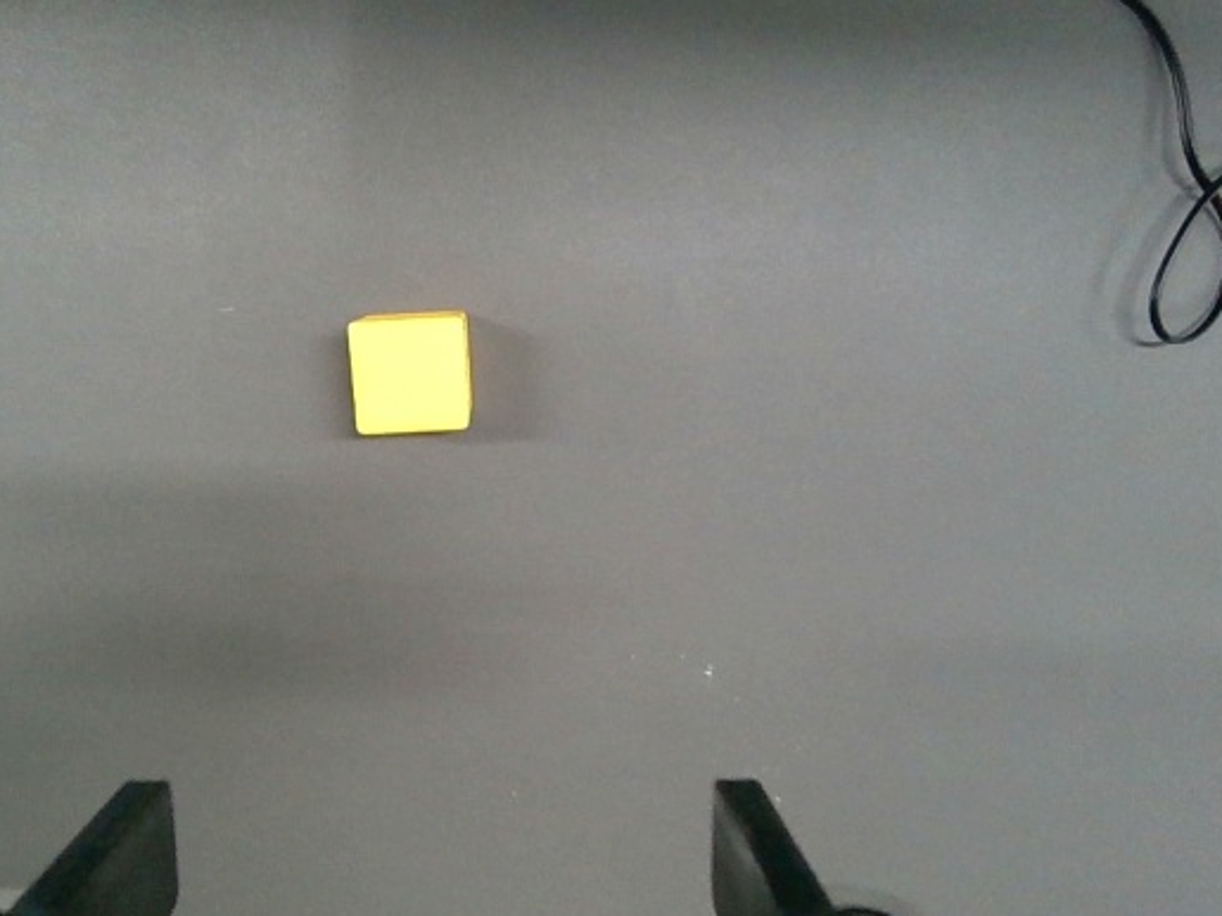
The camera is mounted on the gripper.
### Before I do anything, I need to know how wide the block is. Measure in cm. Answer in a sentence.
I'd put it at 5.1 cm.

### Along the viewing direction, how far away is the block, in cm? Answer in a sentence.
That's 40.4 cm.

